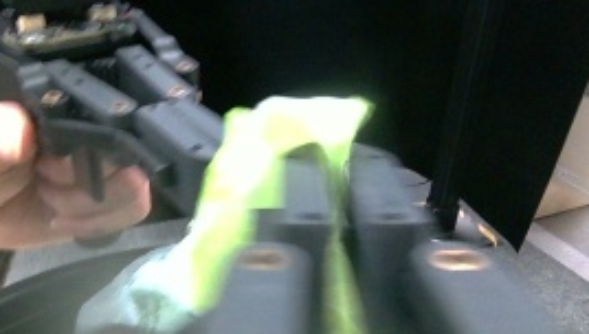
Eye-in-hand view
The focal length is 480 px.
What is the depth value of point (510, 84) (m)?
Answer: Approx. 1.45 meters.
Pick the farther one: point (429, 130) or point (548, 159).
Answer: Point (429, 130).
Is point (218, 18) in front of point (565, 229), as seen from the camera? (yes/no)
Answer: Yes.
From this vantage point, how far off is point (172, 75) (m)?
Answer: Approx. 0.19 meters.
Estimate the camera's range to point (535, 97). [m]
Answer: Approx. 1.39 meters.
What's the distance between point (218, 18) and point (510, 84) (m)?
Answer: Approx. 0.90 meters.
